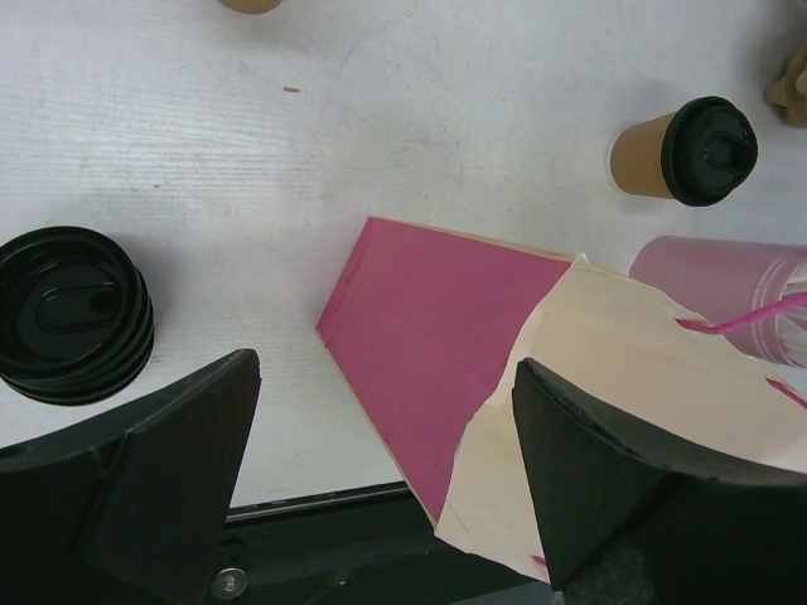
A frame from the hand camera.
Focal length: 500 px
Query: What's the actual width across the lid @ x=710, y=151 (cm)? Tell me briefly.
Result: That'd be about 8.3 cm.
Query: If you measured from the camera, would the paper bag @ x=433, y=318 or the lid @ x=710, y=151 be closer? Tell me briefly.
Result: The paper bag is nearer the lens.
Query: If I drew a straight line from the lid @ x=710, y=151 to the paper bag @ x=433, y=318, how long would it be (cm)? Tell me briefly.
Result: My estimate is 31.9 cm.
